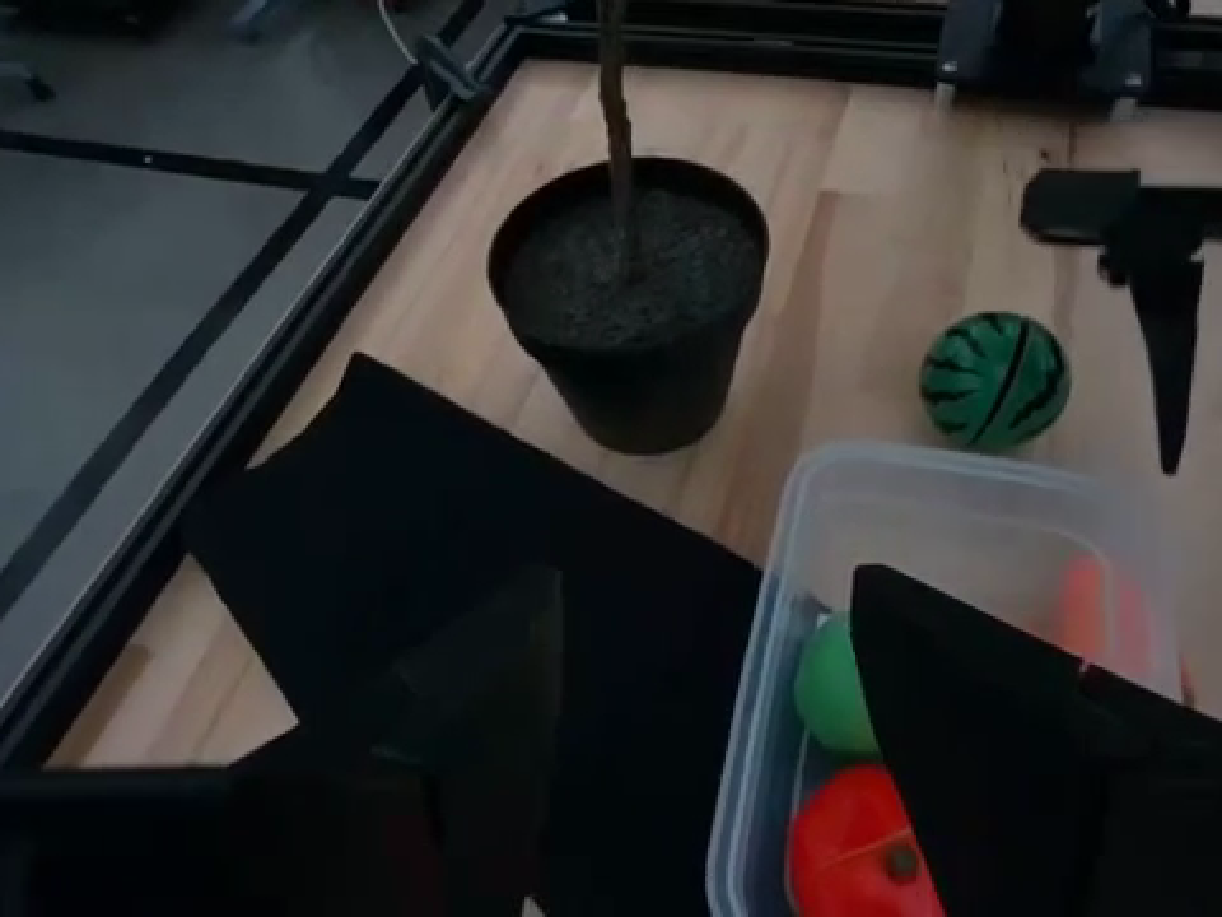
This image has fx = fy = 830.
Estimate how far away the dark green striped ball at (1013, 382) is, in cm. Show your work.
Real span ≈ 6.3 cm
Endpoints: (920, 382), (1070, 382)
Span in pixels = 1070 - 920 = 150 px
Depth = focal length * real span / span in pixels = 830 * 6.3 / 150 = 34.9 cm
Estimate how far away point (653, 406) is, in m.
0.372
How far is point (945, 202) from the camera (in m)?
0.507
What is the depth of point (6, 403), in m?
1.736
